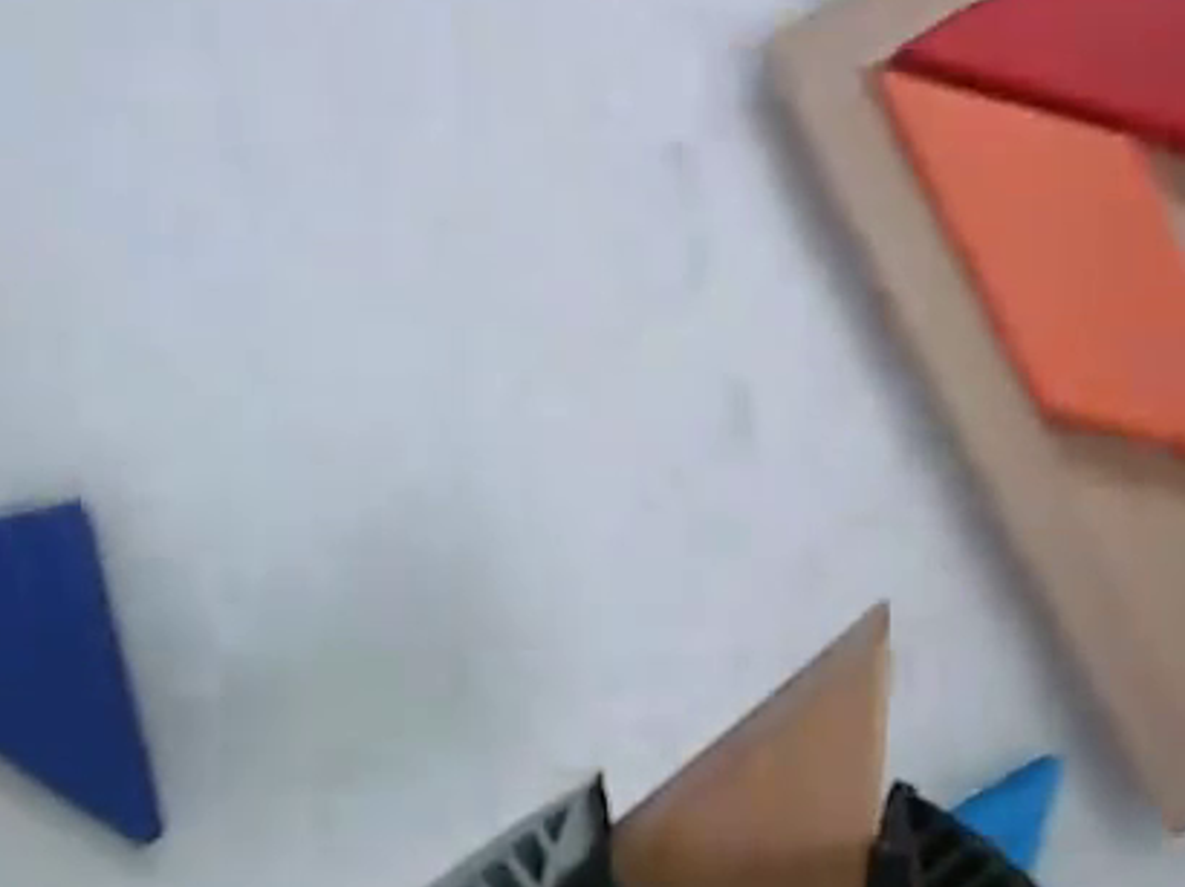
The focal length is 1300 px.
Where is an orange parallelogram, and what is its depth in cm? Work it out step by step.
Position in the image: (1076, 275)
Endpoints: (989, 317), (1172, 225)
Apparent span = sqrt((1172 - 989)^2 + (317 - 225)^2) = 205 px
Physical span: about 2.5 cm
Depth = focal length * physical span / apparent span = 1300 * 2.5 / 205 = 15.9 cm
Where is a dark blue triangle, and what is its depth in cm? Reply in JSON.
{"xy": [4, 648], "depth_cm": 17.2}
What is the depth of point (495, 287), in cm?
17.2
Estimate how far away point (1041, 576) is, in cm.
17.2
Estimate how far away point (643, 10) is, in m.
0.167
